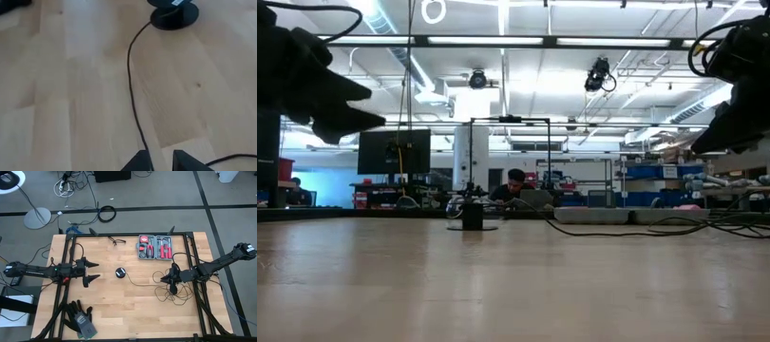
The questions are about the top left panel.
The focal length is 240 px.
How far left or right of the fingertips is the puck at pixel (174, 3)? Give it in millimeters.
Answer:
right by 33
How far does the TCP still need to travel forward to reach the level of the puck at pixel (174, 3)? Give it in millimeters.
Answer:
229
